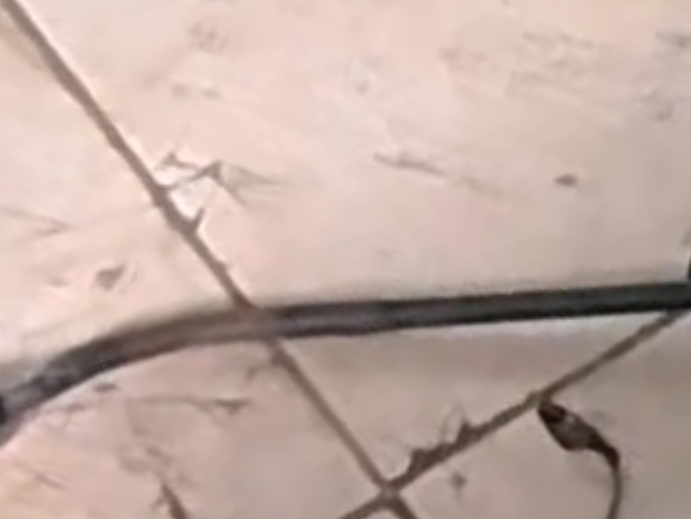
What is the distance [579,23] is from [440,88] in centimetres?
9.2

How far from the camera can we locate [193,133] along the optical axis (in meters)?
1.016

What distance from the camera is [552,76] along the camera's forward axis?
104.1cm

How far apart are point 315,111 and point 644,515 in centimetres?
28.6

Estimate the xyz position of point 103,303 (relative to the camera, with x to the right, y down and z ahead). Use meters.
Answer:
(-0.117, 0.021, 0.963)

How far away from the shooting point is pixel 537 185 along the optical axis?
0.995m

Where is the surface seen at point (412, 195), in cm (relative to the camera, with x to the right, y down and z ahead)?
(3.5, -3.3, 99.2)

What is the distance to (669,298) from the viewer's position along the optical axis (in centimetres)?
95.9

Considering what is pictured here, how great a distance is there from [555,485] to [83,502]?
214 millimetres

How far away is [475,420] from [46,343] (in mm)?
210

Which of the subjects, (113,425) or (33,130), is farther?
(33,130)

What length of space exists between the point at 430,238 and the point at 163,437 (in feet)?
0.553

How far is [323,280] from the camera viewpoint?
3.170 ft

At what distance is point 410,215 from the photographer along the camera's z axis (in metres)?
0.984

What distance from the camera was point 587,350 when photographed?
3.082ft

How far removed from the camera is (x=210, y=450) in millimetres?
910

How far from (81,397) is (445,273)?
7.33 inches

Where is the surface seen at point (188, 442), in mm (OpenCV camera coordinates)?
(-72, 85, 913)

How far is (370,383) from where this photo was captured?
92.3 centimetres
